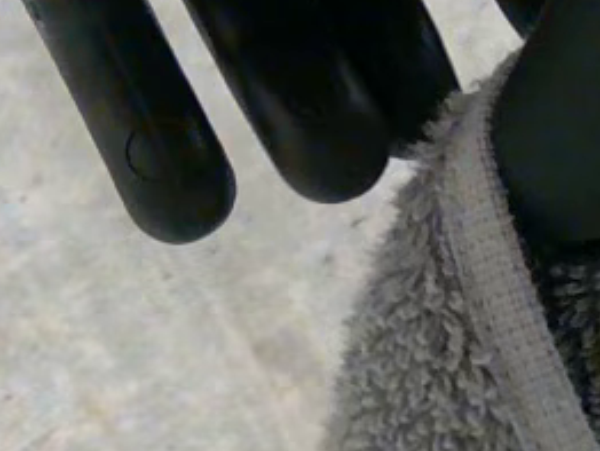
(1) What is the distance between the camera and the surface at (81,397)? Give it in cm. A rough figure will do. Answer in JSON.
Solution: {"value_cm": 69}
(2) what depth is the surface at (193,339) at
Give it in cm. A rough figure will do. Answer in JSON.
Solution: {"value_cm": 71}
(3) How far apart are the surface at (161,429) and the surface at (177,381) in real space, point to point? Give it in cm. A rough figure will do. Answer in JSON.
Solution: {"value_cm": 4}
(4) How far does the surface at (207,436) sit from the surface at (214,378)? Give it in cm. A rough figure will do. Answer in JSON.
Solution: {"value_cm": 4}
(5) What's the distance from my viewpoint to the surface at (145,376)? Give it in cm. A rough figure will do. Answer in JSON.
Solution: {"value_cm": 70}
